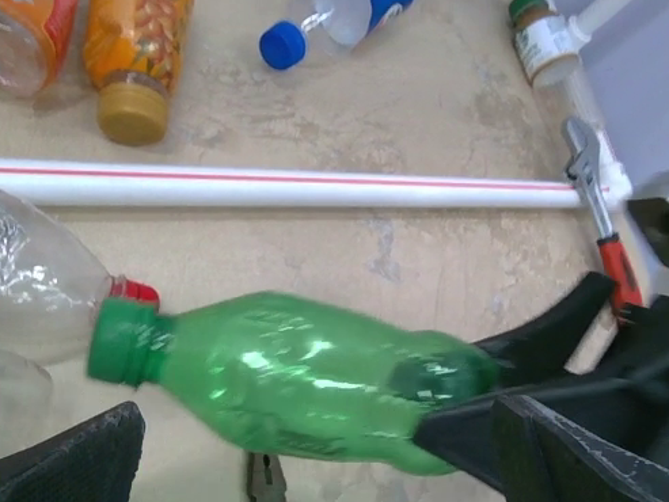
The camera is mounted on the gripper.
Input: gripper too close to the blue cap near [282, 40]. which way should it move sideways, left or right?
Output: right
Input: hey, quick one: which side does the green cap near [130, 329] need to scoot toward to be centred horizontally in the picture?
Output: right
Input: Would you say the green cap near [130, 329] is farther from the viewer than the blue-labelled bottle near [338, 10], or closer to the viewer?
Output: closer
Input: To bring the green cap near [130, 329] to the blue-labelled bottle near [338, 10], should the robot move it toward the left or the right side of the image?
Output: right
Input: In this wrist-camera image, is the green cap near [130, 329] closer to the camera than the blue cap near [282, 40] or farther from it?
Output: closer
